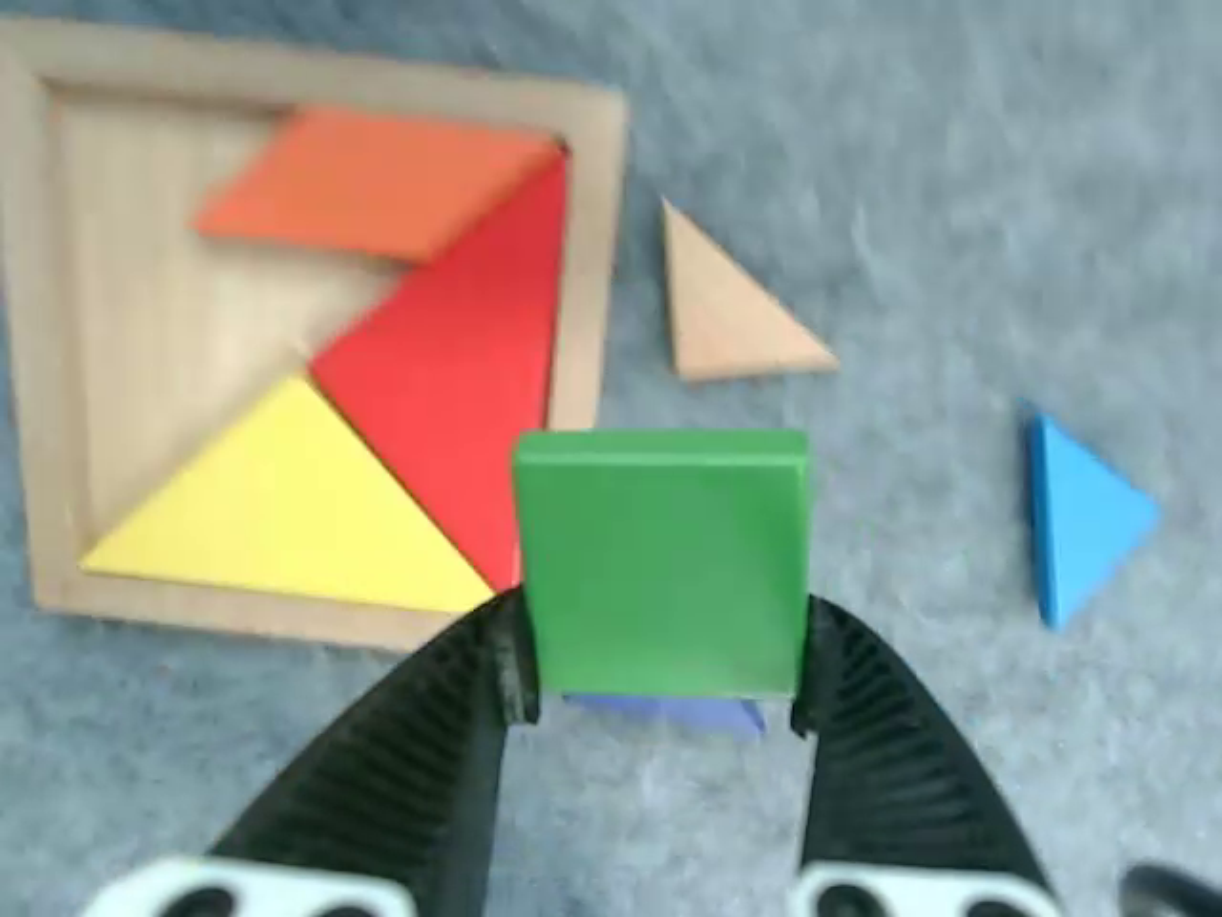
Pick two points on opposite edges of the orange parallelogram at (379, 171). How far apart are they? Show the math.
True size: about 2.6 cm
Edge pixels: (370, 254), (386, 114)
Size in pixels = sqrt((386 - 370)^2 + (254 - 114)^2) = 141 px
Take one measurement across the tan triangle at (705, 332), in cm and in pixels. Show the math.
True size: about 2.3 cm
Edge pixels: (674, 366), (753, 281)
Size in pixels = sqrt((753 - 674)^2 + (366 - 281)^2) = 116 px
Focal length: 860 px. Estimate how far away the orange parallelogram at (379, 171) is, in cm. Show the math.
Distance from the camera = focal length * true size / size in pixels = 860 * 2.6 / 141 = 15.9 cm
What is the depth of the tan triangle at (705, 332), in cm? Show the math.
Distance from the camera = focal length * true size / size in pixels = 860 * 2.3 / 116 = 17.1 cm
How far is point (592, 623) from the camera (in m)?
0.111
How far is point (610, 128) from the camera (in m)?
0.165
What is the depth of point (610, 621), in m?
0.111
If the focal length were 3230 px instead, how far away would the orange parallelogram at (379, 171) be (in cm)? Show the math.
Distance from the camera = focal length * true size / size in pixels = 3230 * 2.6 / 141 = 59.6 cm
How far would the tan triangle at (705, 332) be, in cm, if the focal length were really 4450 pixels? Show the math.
Distance from the camera = focal length * true size / size in pixels = 4450 * 2.3 / 116 = 88.2 cm
